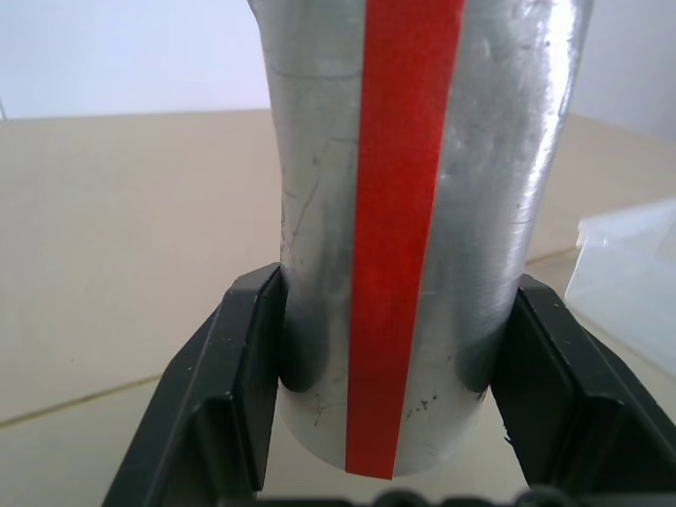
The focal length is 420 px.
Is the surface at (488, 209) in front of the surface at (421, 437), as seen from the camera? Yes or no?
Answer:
yes
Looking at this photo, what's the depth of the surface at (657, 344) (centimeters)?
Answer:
20.8 cm
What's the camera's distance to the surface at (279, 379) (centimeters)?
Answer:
8.9 cm
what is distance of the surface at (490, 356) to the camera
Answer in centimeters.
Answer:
7.8 cm
